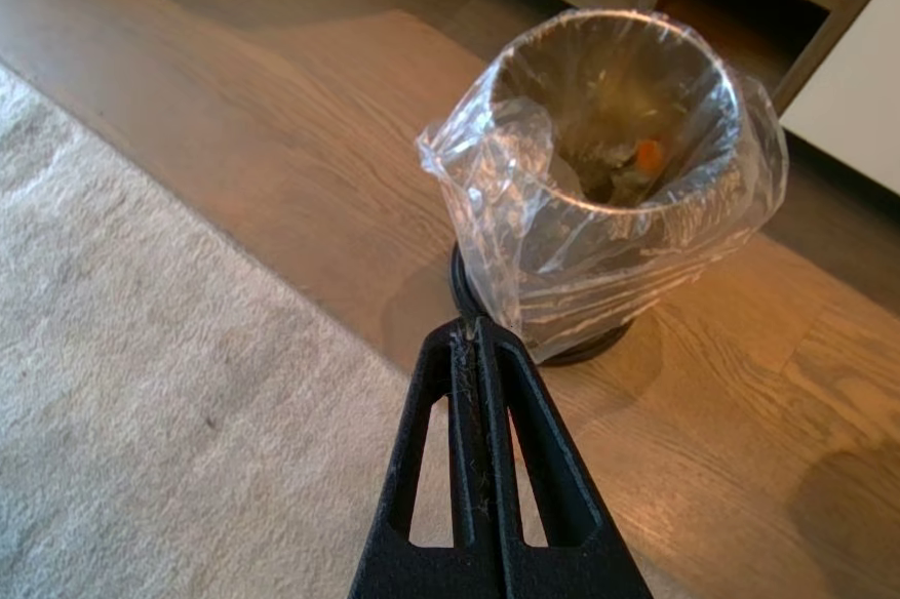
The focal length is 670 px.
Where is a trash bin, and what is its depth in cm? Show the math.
Location: (608, 266)
Endpoints: (465, 265), (729, 66)
Apparent size = sqrt((729 - 465)^2 + (265 - 66)^2) = 331 px
True size ≈ 26.9 cm
Distance = focal length * true size / apparent size = 670 * 26.9 / 331 = 54.5 cm
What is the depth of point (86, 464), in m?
0.754
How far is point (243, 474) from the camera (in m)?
0.749
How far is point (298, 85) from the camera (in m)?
0.930
